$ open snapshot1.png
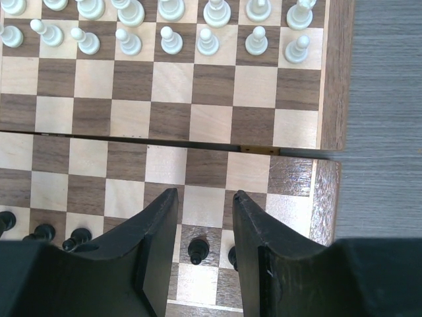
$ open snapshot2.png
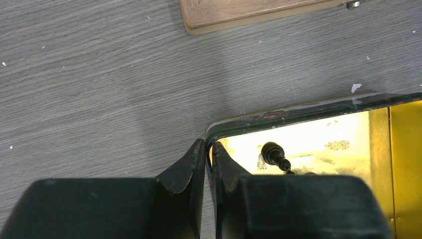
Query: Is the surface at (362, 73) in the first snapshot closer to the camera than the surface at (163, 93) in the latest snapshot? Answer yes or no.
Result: No.
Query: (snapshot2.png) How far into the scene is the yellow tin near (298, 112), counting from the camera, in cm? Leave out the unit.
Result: 15.8
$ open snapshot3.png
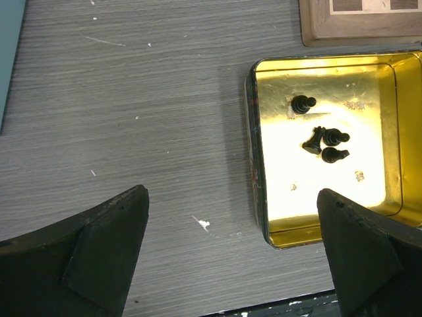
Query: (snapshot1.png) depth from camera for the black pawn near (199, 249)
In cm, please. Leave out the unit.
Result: 20.5
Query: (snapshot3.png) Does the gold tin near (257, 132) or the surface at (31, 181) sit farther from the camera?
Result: surface at (31, 181)
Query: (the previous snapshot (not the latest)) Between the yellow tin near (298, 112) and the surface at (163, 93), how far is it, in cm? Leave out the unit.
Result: 11.2
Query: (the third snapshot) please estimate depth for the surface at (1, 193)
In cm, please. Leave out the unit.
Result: 28.9
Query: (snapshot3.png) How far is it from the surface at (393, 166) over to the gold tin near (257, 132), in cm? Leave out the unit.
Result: 17.5
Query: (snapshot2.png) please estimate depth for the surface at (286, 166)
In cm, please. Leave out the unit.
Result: 17.1
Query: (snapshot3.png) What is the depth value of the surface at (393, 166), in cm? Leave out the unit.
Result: 30.0
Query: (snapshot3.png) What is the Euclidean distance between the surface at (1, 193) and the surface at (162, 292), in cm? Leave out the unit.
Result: 18.3
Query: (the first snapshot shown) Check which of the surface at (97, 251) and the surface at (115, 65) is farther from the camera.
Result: surface at (115, 65)
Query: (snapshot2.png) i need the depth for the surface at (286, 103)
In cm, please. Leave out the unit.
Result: 19.4
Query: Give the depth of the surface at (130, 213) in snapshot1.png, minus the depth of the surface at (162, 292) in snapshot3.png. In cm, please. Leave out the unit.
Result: -8.3
